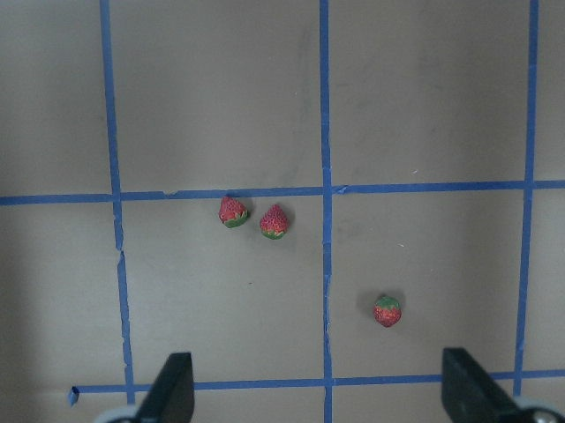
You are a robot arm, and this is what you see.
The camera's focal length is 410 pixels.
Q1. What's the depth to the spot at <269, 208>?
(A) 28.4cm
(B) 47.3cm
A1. B

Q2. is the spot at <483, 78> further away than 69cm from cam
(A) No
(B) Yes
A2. A

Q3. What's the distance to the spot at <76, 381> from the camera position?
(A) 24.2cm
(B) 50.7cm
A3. B

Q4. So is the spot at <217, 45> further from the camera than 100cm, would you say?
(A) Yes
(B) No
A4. B

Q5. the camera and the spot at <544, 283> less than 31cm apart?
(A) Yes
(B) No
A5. B

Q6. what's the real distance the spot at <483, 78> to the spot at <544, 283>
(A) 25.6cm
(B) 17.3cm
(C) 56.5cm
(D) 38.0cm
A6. A

